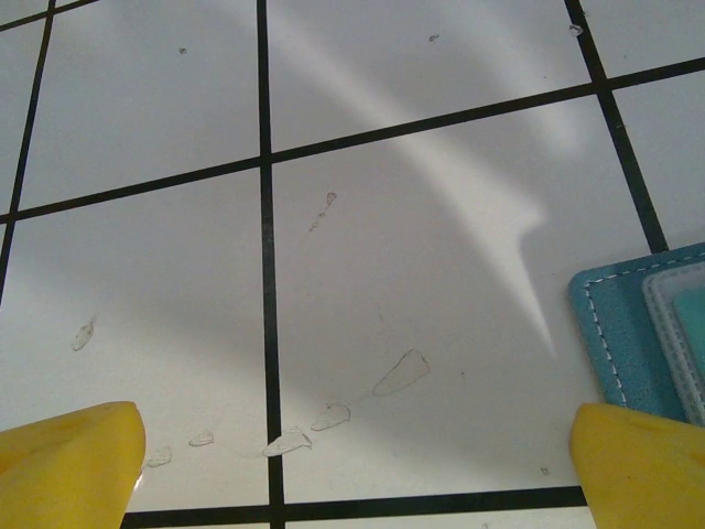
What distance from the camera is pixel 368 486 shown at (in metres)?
0.103

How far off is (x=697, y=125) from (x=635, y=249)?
0.038 m

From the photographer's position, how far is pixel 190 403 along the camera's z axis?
12.0 cm

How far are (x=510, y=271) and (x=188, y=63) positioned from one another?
136 millimetres

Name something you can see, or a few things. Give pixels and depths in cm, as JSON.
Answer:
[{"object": "white tiled worktop", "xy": [419, 220], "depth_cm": 12.0}]

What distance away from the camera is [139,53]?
16.9 cm

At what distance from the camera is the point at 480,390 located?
0.104 meters

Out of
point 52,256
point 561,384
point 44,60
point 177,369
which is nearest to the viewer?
point 561,384

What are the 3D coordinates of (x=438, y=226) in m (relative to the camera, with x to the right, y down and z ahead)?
(0.024, -0.011, 0.118)

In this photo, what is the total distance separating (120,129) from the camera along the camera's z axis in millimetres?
158

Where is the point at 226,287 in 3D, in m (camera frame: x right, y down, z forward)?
(-0.036, 0.006, 0.128)

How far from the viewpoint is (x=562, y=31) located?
0.419 ft

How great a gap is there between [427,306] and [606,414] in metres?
0.045

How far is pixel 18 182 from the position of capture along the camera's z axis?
163mm

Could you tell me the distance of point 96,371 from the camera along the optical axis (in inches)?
5.11

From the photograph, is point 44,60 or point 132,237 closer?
point 132,237

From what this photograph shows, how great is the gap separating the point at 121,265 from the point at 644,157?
15.5cm

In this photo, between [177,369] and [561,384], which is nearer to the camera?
[561,384]
